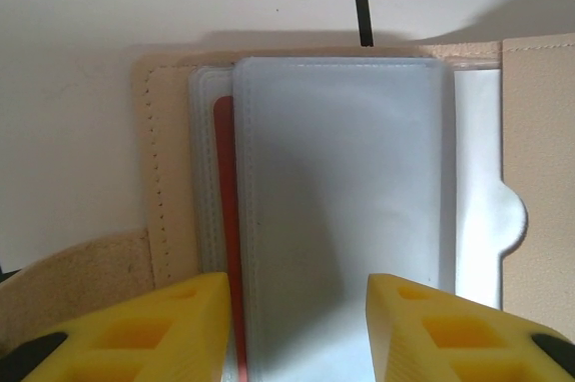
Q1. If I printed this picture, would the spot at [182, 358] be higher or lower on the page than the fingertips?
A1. lower

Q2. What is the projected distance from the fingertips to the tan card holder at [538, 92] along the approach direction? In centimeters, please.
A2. 3.9

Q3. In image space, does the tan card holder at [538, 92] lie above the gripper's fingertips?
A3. yes

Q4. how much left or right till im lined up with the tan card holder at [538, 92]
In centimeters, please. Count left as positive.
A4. -6.8

